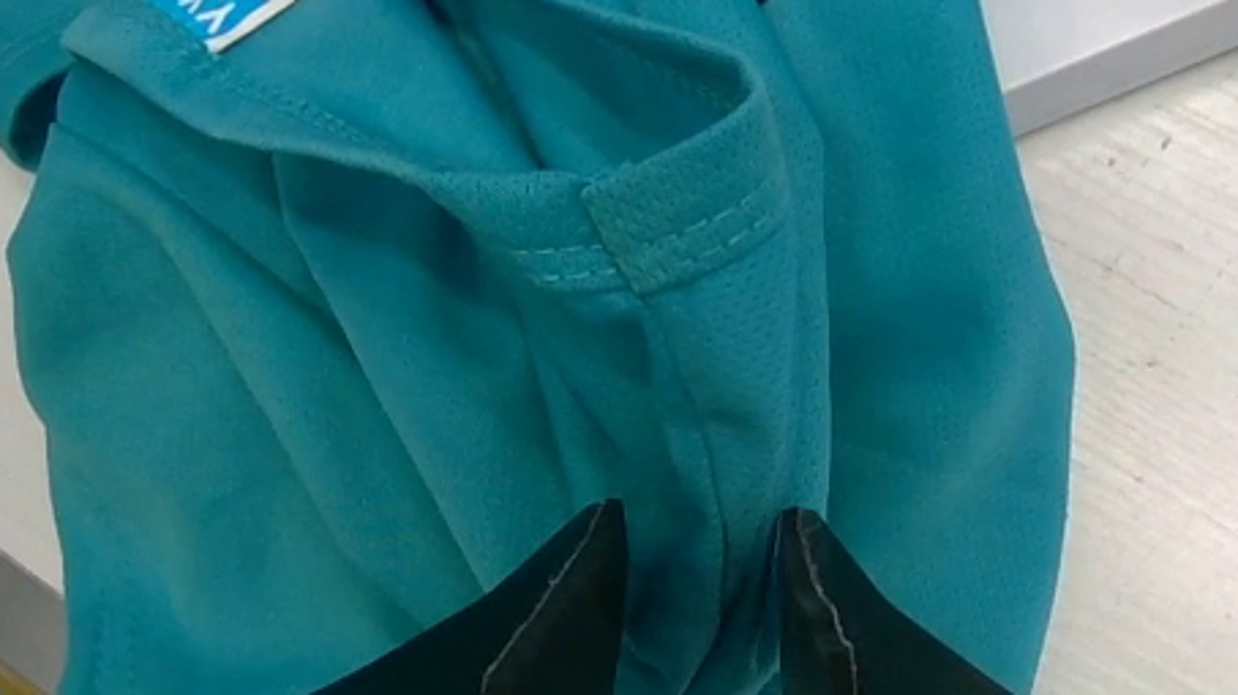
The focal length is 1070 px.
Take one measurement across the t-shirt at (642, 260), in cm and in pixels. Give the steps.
Physical span ≈ 17.9 cm
Opposite edges: (12, 260), (1043, 260)
Apparent span = 1043 - 12 = 1031 px
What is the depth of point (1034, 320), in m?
0.170
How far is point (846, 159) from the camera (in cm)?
17.0
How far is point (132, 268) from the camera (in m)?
0.187
